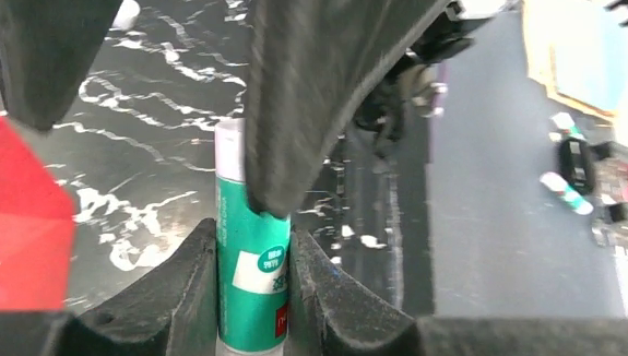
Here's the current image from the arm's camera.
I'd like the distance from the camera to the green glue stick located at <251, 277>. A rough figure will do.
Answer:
roughly 5 inches
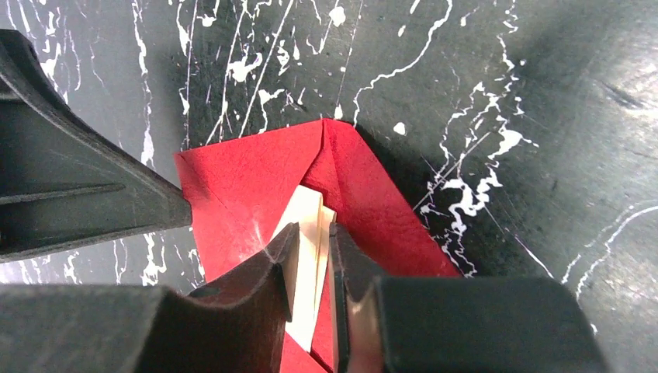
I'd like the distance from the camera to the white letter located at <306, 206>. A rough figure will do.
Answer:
roughly 6 inches
